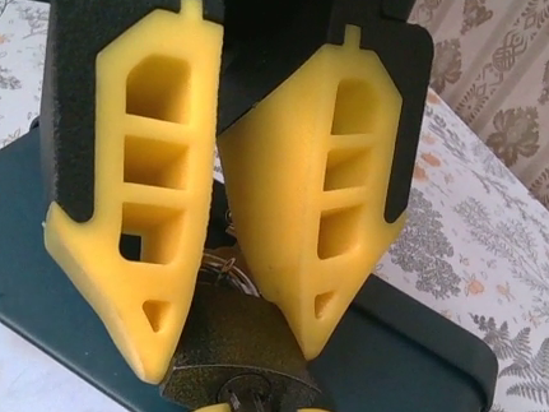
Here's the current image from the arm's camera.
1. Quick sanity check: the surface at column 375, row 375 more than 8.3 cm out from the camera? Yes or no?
Yes
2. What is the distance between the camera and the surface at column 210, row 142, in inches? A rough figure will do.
I'd estimate 3 in.
